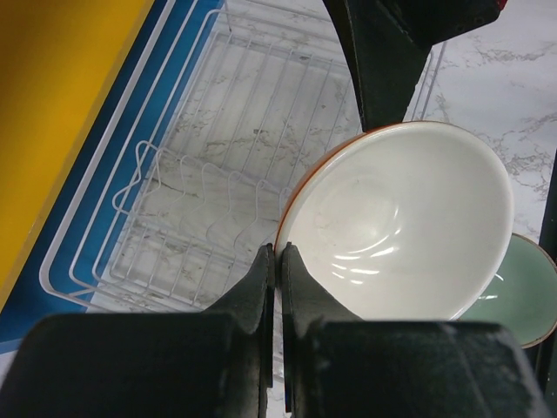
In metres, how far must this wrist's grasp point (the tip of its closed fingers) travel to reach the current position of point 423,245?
0.086

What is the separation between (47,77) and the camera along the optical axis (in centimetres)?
33.2

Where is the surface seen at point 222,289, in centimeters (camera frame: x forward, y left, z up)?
(42.3, 7.6, -9.8)

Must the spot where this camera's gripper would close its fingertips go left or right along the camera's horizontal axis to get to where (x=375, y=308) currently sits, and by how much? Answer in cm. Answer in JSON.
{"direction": "right", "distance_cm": 5.1}

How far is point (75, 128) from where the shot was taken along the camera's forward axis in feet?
1.048

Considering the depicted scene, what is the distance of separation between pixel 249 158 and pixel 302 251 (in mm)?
306

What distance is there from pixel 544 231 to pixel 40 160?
1.870 feet

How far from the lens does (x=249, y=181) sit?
45.1 centimetres

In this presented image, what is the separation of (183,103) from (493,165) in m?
0.423

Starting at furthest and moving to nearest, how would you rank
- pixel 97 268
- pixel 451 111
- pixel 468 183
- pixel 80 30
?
1. pixel 451 111
2. pixel 97 268
3. pixel 80 30
4. pixel 468 183

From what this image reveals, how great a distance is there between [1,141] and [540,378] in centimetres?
62.4

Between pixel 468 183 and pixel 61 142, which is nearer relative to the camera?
pixel 468 183

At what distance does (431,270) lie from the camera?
184 mm

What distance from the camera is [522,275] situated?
1.224 ft

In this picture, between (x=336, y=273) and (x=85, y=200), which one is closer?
(x=336, y=273)

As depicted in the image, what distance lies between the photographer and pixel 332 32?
1.613ft

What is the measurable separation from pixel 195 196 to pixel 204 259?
8.5cm

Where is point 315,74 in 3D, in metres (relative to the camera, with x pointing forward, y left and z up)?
(0.479, -0.045, 0.191)

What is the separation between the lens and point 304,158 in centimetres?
45.4

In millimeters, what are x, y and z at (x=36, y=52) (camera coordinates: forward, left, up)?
(338, 248, 158)

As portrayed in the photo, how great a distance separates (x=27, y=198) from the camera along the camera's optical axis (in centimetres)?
30.7

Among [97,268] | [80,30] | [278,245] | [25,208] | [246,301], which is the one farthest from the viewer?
[97,268]

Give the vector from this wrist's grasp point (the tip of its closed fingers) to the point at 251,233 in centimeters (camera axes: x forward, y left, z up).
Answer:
(28.7, 4.0, -1.2)

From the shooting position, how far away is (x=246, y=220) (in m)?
0.440

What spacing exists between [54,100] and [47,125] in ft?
0.087

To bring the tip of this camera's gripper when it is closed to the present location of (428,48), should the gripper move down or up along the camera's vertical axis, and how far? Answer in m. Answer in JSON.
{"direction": "up", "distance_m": 0.112}

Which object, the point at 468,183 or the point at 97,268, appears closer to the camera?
the point at 468,183
